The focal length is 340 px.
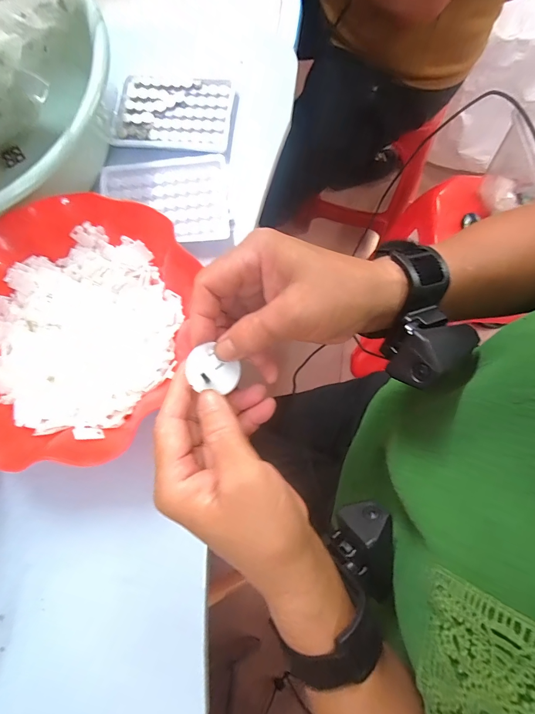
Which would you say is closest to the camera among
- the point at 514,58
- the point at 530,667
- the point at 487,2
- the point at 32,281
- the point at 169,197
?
the point at 530,667

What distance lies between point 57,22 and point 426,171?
114.8 cm

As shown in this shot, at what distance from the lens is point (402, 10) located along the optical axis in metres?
0.46

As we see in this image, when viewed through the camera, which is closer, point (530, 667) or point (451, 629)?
point (530, 667)

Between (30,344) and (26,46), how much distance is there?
0.25m

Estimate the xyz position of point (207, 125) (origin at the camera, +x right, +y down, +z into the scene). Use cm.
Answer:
(-6.6, -25.2, 37.5)

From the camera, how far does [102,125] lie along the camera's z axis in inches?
14.20

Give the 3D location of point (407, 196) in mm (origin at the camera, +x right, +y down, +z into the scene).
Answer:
(383, -439, 942)

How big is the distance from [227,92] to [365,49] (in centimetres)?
32.1

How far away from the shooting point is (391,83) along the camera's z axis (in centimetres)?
58.4

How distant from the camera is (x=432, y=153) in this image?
105.9 cm

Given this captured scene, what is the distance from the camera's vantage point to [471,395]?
0.713ft

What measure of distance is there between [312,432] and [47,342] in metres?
0.32

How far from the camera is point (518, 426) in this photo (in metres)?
0.18

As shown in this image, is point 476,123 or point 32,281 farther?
point 476,123

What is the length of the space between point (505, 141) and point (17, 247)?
76.7cm

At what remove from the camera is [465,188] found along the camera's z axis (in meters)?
0.65

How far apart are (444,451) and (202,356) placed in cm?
16.4

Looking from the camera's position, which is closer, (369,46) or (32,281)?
(32,281)

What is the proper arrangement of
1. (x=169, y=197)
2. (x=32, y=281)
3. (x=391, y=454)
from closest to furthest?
1. (x=391, y=454)
2. (x=32, y=281)
3. (x=169, y=197)

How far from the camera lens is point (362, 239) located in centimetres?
105.2

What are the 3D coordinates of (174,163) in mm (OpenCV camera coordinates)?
(-97, -203, 360)

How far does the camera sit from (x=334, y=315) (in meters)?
0.19
